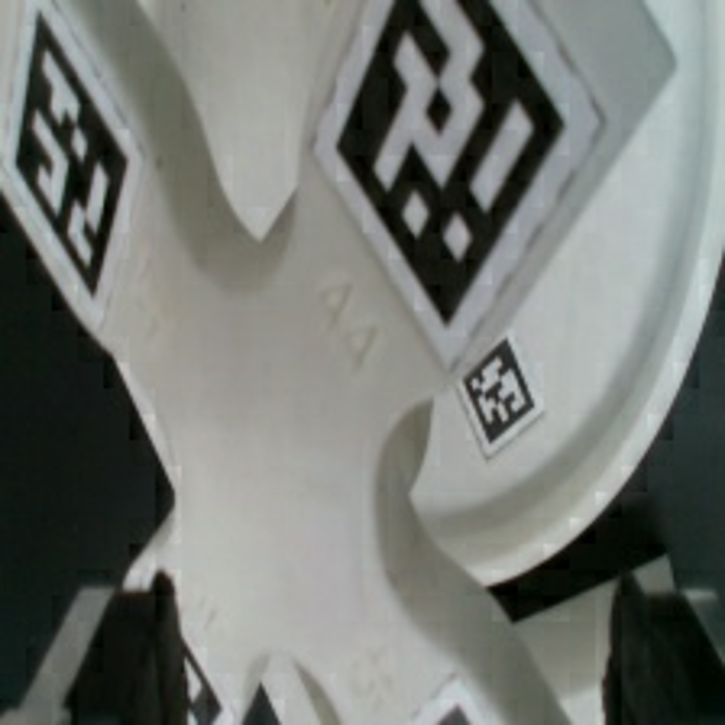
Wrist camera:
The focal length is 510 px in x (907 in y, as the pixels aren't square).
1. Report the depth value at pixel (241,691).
10.7 cm
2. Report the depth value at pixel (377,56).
6.4 cm
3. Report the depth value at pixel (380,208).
6.9 cm
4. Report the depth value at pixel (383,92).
6.4 cm
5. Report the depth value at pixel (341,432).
8.0 cm
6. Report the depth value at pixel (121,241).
9.0 cm
